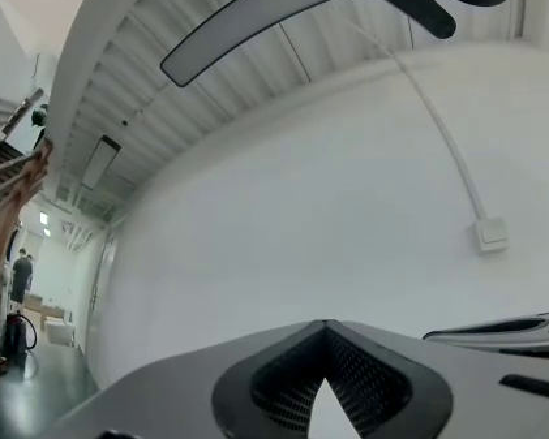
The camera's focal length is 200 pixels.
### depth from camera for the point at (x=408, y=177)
Approximately 53.8 cm

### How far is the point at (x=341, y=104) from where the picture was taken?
Approximately 88.1 cm

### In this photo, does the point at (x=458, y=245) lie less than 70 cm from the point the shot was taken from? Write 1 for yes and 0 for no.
1

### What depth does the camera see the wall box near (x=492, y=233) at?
Approximately 31.1 cm

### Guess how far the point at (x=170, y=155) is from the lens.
Approximately 200.9 cm

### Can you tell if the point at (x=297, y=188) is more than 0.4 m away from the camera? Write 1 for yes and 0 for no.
1

